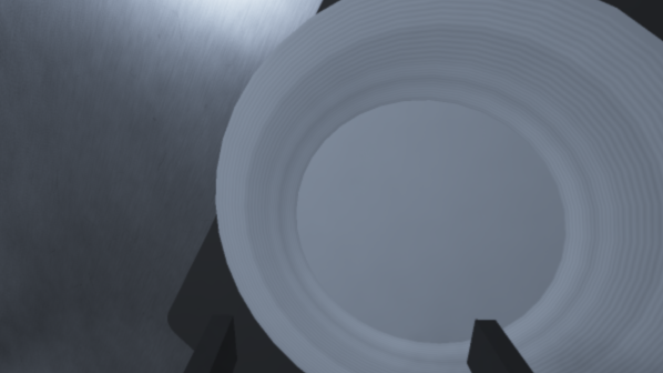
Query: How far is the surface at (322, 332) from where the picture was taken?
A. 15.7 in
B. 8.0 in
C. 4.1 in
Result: B. 8.0 in
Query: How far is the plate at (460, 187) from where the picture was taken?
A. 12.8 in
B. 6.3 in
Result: B. 6.3 in
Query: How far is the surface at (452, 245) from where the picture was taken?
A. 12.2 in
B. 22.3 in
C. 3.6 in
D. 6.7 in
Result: D. 6.7 in
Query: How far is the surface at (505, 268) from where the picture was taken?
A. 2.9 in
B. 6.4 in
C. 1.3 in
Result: B. 6.4 in
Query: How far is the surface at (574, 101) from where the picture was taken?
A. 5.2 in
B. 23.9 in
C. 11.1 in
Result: A. 5.2 in
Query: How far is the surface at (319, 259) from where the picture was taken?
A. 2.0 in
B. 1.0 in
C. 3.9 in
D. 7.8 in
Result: D. 7.8 in
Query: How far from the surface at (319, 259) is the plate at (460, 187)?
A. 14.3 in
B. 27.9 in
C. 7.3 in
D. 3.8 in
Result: D. 3.8 in
